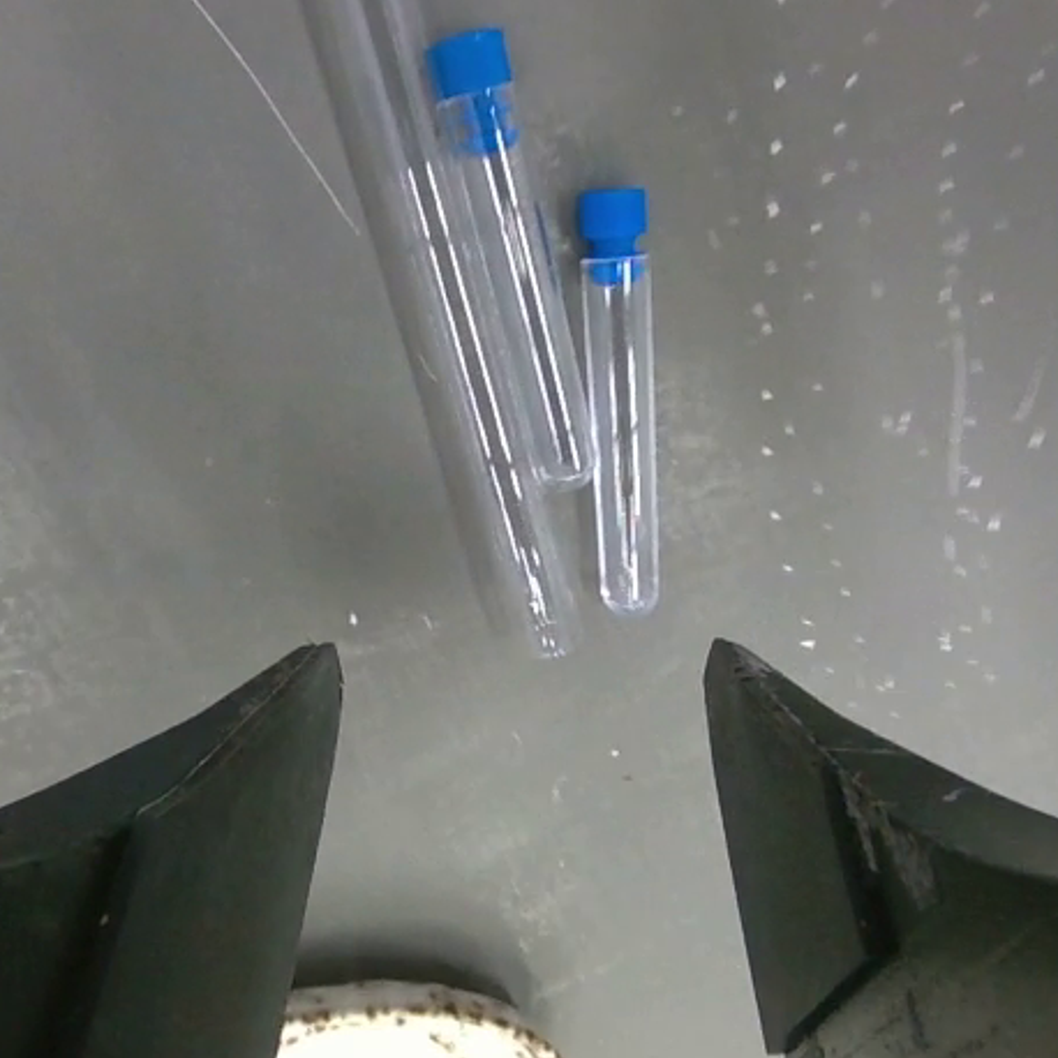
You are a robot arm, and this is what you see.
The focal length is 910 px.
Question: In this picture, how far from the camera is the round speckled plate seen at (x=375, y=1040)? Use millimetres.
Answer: Its depth is about 220 mm.

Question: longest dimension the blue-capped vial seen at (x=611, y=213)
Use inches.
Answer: It's about 3.6 in long.

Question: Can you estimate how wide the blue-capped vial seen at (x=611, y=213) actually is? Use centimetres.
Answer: Approximately 1.4 cm.

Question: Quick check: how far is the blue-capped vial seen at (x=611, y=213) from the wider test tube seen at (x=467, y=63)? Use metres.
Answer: Straight line: 0.036 m.

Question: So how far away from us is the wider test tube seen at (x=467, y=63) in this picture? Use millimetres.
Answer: The camera is 155 mm from the wider test tube seen at (x=467, y=63).

